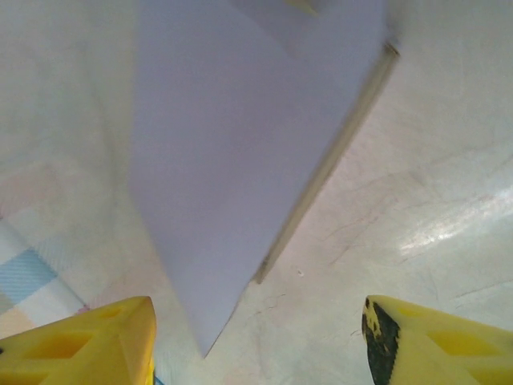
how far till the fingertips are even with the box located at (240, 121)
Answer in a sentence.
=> Along the gripper's pointing direction, the box located at (240, 121) lies ahead of the fingertips by 15.6cm.
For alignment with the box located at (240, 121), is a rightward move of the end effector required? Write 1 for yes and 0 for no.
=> 0
